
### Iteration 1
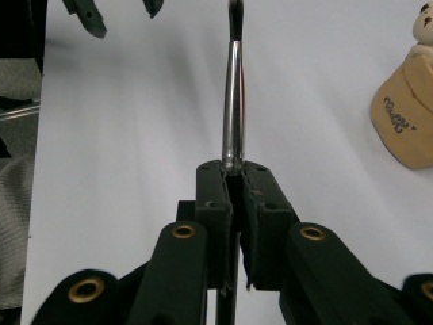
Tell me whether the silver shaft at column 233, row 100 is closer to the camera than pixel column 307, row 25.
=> Yes.
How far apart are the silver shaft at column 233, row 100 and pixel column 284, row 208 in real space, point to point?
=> 5.0 cm.
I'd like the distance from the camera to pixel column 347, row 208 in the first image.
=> 23.1 cm.
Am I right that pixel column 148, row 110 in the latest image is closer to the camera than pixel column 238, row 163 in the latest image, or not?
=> No.

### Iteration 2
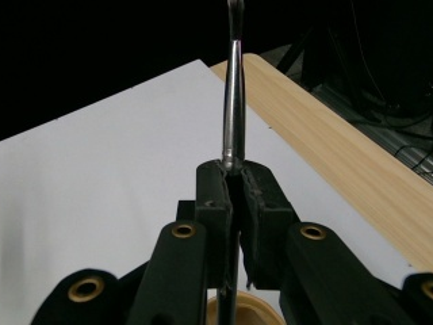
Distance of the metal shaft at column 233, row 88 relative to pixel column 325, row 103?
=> 138.7 cm.
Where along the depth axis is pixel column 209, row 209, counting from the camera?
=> 7.7 cm.
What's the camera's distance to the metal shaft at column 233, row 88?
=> 11.0 cm.

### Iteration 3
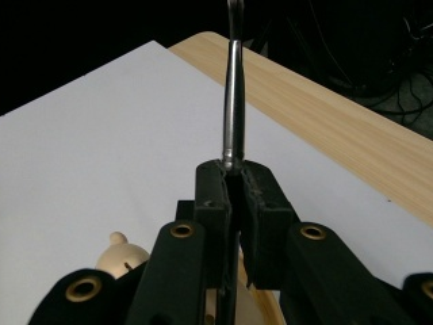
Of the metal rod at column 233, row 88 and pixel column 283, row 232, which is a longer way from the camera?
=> The metal rod at column 233, row 88.
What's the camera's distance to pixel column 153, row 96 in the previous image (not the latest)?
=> 44.1 cm.

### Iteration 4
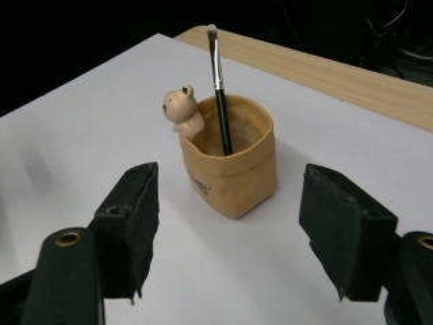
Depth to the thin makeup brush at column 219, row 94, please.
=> 23.5 cm.
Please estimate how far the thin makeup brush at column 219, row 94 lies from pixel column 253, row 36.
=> 128.7 cm.
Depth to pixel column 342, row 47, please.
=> 128.9 cm.
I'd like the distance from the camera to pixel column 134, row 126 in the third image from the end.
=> 40.3 cm.
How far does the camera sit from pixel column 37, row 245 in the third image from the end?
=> 30.1 cm.
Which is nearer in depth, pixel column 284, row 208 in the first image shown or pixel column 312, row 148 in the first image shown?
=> Pixel column 284, row 208 in the first image shown.
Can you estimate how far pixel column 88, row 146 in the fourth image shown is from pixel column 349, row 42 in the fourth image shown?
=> 124.4 cm.
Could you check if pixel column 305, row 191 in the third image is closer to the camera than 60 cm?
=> Yes.
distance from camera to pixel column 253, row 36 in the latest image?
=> 139.0 cm.
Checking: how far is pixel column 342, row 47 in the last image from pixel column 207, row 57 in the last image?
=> 104.3 cm.
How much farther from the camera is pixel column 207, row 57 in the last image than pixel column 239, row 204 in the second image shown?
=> 37.4 cm.
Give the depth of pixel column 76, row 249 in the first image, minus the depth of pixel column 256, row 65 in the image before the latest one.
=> -18.9 cm.
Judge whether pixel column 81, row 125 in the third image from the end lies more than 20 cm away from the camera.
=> Yes.
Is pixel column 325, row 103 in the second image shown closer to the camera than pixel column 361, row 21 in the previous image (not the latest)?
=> No.
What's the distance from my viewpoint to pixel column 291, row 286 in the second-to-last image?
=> 7.2 cm.
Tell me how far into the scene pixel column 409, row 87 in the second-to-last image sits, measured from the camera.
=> 129.7 cm.
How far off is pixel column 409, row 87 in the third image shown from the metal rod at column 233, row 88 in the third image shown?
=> 147.3 cm.
